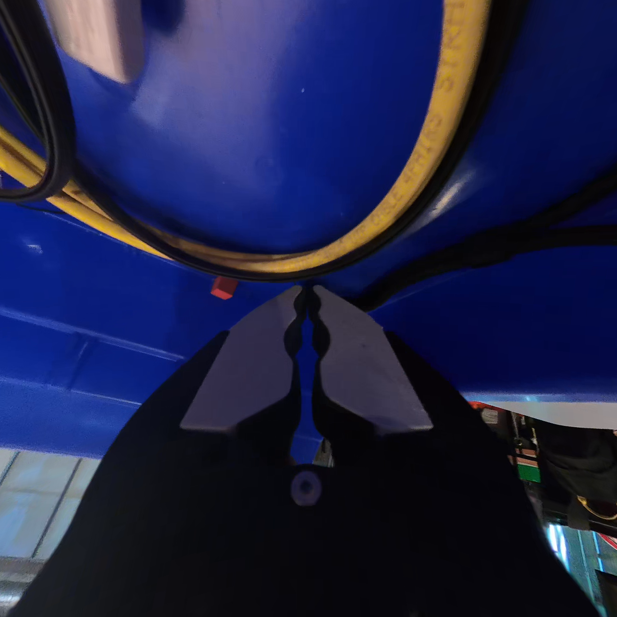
The blue bin near <267, 133> and the red block near <224, 289> are 9.1 centimeters apart.
Measured from the camera, the point at <557, 169> is 6.6 centimeters away.
Relative to the camera, the red block near <224, 289> sits at a depth of 14.7 centimeters.
Taking depth into account, the point at <2, 339> and the point at <557, 169> are 20.4 centimeters apart.
The point at <367, 106> lies at a distance from the point at <347, 134> of about 0.8 centimeters.
Of the point at <367, 106> and the point at <229, 286>, the camera is closer to the point at <367, 106>.
